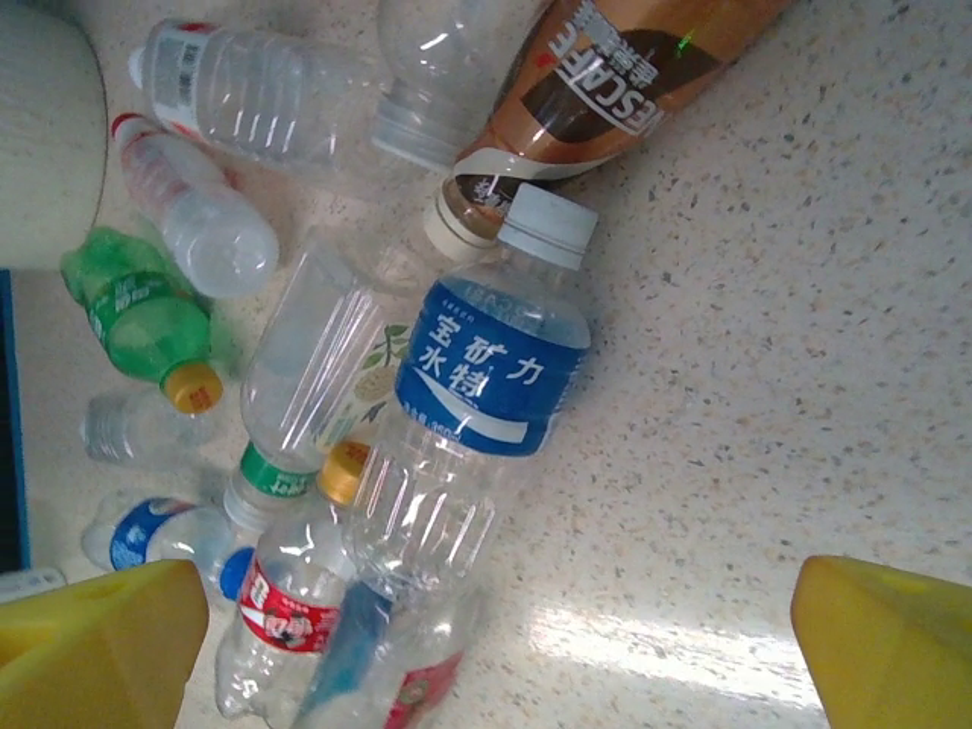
Input: With only the camera's flash lighting them and equally reflective surfaces, which should I tell someone will look brighter, the green bottle located at <140, 319> or the brown Nescafe bottle located at <608, 84>?
Output: the brown Nescafe bottle
Input: If you spun the picture half a turn, which of the green bottle located at <140, 319> or the brown Nescafe bottle located at <608, 84> would sit lower in the frame?
Output: the brown Nescafe bottle
Input: If you read the image row by row starting at the top edge, which of the brown Nescafe bottle located at <608, 84> or the blue-labelled bottle located at <489, 380> comes up first?
Output: the brown Nescafe bottle
Input: For a person standing opposite the camera and facing it, which side of the green bottle located at <140, 319> is the brown Nescafe bottle located at <608, 84> on from their point of view, right or left?
Output: left
Input: After trading the spots of the green bottle located at <140, 319> and the brown Nescafe bottle located at <608, 84>, which way would the green bottle located at <140, 319> have moved in the picture, right or left?
Output: right
Input: A time-of-flight sensor at the camera times light round trips. Which gives the longer round trip: the brown Nescafe bottle located at <608, 84> or the green bottle located at <140, 319>?
Output: the green bottle
